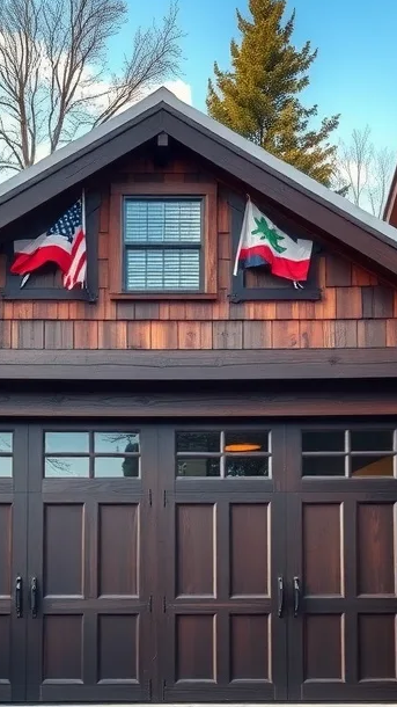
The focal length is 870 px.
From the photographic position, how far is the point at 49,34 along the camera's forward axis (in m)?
21.1

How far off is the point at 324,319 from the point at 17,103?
14740mm

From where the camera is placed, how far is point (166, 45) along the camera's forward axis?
21.0 metres

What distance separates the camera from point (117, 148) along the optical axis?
7156 mm

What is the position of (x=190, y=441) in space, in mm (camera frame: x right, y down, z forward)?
(-73, 767, 7613)

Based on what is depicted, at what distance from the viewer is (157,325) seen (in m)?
7.38

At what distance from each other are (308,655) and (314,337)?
8.93 feet

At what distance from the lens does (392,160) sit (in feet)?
91.7

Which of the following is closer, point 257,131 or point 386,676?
point 386,676

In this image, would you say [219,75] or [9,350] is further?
[219,75]

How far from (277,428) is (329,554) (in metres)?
1.18

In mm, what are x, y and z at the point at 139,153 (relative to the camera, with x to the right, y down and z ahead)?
(-515, -1736, 7561)

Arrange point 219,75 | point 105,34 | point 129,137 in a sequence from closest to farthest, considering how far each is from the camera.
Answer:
point 129,137 < point 105,34 < point 219,75

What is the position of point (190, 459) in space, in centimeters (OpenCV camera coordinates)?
(-7, 93, 759)

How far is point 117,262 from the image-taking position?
7.40 metres

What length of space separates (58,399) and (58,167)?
194 centimetres

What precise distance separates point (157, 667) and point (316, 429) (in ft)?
8.05

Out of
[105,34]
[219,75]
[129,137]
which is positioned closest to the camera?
[129,137]

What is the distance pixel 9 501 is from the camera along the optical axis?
7429 mm

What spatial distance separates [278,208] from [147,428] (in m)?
2.21

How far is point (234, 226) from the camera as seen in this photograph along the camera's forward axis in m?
7.55

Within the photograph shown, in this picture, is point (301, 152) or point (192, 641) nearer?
point (192, 641)

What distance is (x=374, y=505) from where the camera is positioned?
7.65 m
